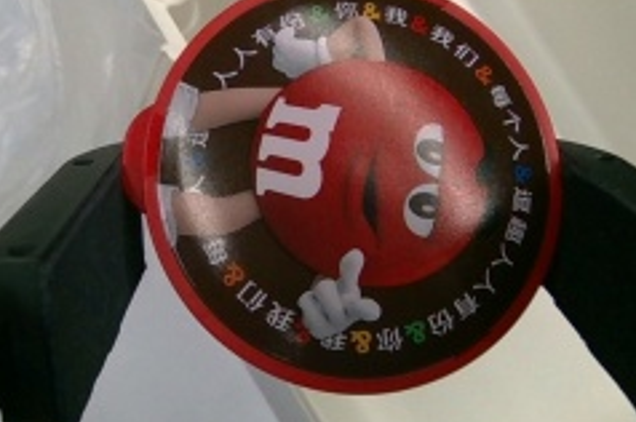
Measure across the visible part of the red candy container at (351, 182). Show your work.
Real size: about 6.0 cm
Edges: (167, 274), (535, 90)
Apparent size = sqrt((535 - 167)^2 + (274 - 90)^2) = 411 px
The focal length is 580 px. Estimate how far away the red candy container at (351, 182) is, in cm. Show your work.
Distance from the camera = focal length * real size / apparent size = 580 * 6.0 / 411 = 8.5 cm
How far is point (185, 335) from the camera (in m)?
0.24
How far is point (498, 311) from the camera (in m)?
0.08
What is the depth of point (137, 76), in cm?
25.7
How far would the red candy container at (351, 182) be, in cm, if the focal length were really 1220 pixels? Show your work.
Distance from the camera = focal length * real size / apparent size = 1220 * 6.0 / 411 = 17.8 cm
